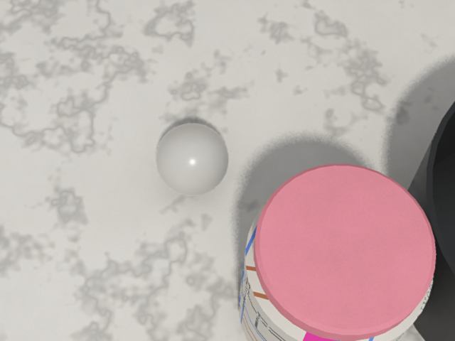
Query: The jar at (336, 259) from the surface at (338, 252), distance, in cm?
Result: 0.4 centimetres
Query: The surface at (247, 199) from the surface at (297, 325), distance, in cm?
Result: 14.4 centimetres
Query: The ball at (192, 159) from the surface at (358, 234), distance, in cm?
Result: 12.6 centimetres
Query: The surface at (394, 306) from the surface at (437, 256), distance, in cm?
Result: 4.8 centimetres
